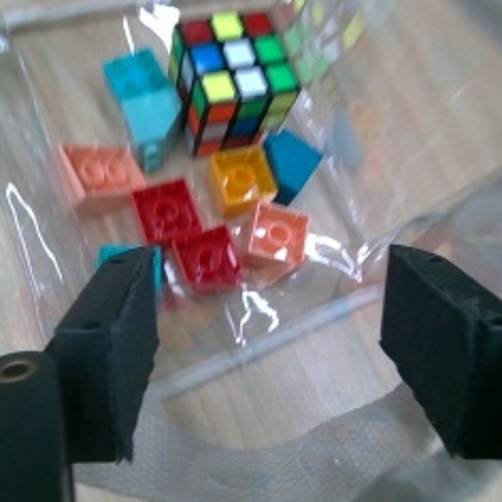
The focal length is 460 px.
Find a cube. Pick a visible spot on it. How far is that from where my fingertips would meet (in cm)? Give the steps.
Where the fingertips would meet: at (268, 274), depth ≈ 11.2 cm
Cube: at (232, 77), depth ≈ 24.2 cm
Forward = object depth - fingertip depth = 24.2 - 11.2 = 13.0 cm
Right of the fingertips ≈ -0.8 cm
Down from the fingertips ≈ -9.5 cm
Total distance = √(forward² + right² + down²) = √(13.0² + (-0.8)² + (-9.5)²) = 16.1 cm
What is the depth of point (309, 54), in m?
0.246
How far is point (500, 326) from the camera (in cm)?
6.8
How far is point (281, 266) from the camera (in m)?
0.260
